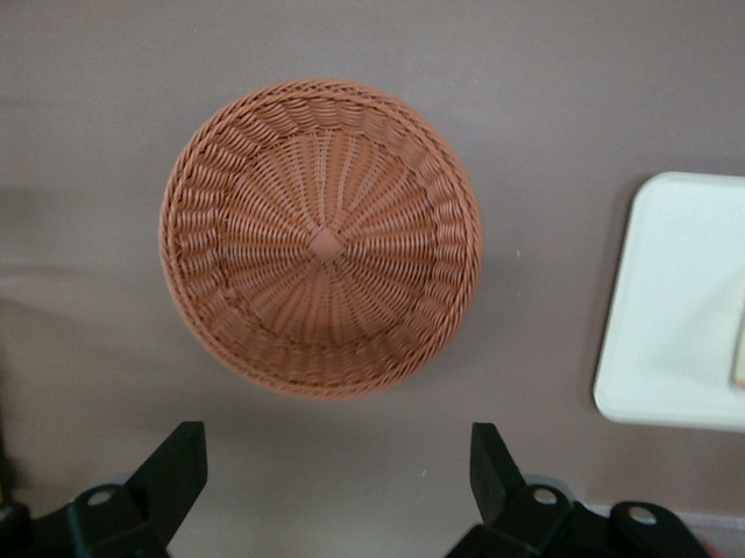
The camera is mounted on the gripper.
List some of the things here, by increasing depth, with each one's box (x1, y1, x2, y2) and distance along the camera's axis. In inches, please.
- brown wicker basket: [159, 79, 482, 399]; 17.6 in
- white plastic tray: [595, 173, 745, 430]; 19.1 in

